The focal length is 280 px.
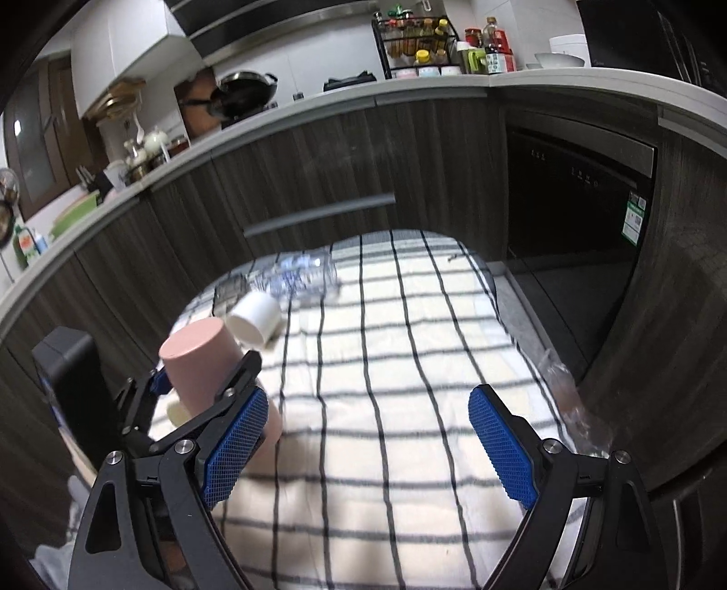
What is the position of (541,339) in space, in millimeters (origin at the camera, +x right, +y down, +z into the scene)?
(552, 89, 767)

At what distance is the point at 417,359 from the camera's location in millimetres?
313

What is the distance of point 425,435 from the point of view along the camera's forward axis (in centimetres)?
24.2

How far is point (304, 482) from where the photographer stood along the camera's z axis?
22.5 cm

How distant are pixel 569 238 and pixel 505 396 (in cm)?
51.0

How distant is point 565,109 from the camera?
360 millimetres

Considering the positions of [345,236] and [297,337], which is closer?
[297,337]

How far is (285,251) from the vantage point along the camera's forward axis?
3.435 feet

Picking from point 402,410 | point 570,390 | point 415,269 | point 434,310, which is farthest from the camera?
point 570,390

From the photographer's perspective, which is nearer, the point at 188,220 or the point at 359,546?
the point at 359,546

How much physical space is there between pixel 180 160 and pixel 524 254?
1.27 m

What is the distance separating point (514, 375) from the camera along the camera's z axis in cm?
26.4

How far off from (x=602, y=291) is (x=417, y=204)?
0.67 metres

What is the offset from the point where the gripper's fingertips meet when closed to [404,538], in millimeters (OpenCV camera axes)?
(29, 148, 42)

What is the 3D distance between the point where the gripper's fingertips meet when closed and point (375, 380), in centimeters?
17.8

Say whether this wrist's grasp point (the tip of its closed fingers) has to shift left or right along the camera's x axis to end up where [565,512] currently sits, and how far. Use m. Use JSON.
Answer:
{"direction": "right", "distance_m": 0.048}

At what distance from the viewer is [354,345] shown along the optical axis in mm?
351

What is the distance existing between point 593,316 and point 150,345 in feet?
4.62

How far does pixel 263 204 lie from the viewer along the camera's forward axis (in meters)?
0.92

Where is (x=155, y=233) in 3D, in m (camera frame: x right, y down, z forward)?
(-0.903, -0.334, 0.903)

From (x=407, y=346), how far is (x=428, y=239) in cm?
25.9

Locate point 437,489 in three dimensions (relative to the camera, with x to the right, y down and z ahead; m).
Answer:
(0.059, 0.152, 0.200)

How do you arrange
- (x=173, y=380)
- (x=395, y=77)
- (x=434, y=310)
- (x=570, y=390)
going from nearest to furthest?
1. (x=173, y=380)
2. (x=434, y=310)
3. (x=570, y=390)
4. (x=395, y=77)

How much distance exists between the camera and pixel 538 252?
72.0 cm

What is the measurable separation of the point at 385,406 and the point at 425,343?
93 millimetres

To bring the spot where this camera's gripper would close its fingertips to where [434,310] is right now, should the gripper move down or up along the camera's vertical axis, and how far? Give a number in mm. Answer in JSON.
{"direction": "up", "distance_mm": 38}

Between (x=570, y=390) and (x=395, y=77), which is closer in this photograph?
(x=570, y=390)
